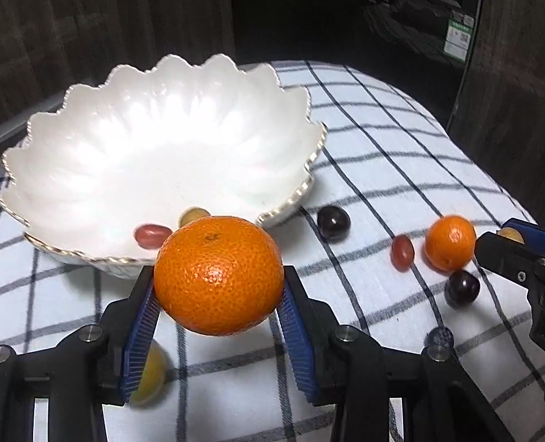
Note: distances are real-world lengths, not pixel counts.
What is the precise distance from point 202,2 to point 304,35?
288 mm

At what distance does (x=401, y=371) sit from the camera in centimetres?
7.4

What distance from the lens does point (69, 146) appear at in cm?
27.5

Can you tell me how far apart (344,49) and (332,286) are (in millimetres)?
552

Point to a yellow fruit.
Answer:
(150,373)

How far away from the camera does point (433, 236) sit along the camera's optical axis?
8.81 inches

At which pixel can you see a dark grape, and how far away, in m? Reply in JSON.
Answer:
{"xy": [333, 222], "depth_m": 0.243}

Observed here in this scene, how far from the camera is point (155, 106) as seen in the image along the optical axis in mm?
336

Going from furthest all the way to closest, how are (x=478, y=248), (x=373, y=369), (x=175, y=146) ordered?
(x=175, y=146), (x=478, y=248), (x=373, y=369)

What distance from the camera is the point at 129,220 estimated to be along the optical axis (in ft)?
0.83

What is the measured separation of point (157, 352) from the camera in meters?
0.16

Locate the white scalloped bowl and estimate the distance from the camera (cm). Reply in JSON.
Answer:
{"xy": [76, 130], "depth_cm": 28.4}

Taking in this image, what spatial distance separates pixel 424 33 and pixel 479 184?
333 mm

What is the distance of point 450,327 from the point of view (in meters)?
0.20

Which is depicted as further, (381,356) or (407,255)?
(407,255)

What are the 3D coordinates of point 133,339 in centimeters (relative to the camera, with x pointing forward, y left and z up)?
(7.6, 3.6, -3.3)

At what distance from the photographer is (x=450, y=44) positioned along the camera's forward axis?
1.406ft

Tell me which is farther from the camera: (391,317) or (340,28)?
(340,28)

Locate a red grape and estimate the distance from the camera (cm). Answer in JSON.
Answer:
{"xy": [150, 234], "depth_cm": 22.5}

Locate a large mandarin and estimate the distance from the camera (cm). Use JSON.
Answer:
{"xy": [219, 275], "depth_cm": 9.6}

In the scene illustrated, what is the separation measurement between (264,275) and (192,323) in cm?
2.8

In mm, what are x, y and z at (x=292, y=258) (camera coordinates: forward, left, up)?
(244, -16, -29)

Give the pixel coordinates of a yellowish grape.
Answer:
[194,215]
